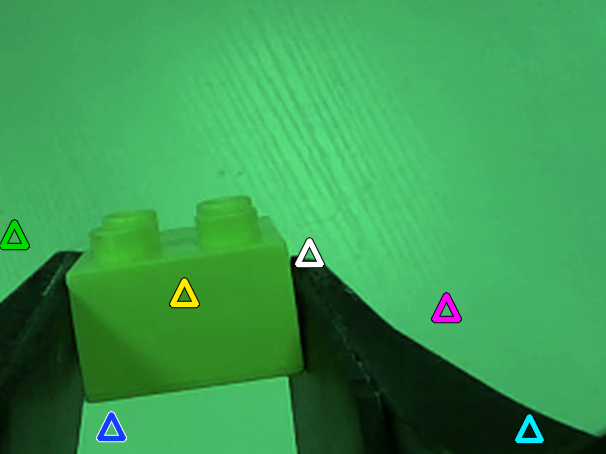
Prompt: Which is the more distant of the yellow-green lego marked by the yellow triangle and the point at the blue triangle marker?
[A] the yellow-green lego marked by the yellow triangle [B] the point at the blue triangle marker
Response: [B] the point at the blue triangle marker

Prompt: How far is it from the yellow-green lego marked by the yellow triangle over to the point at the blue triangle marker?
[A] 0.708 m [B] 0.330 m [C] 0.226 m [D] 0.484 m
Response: [C] 0.226 m

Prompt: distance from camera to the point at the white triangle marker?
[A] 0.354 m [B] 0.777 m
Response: [A] 0.354 m

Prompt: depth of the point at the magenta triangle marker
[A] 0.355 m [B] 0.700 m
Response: [A] 0.355 m

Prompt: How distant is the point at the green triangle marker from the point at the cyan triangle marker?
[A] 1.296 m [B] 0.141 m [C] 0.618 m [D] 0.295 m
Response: [D] 0.295 m

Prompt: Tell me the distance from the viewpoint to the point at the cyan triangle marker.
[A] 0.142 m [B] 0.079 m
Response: [B] 0.079 m

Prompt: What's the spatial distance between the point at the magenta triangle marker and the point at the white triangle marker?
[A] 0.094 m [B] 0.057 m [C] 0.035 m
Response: [B] 0.057 m

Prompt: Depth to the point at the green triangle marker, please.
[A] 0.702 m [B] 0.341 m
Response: [B] 0.341 m

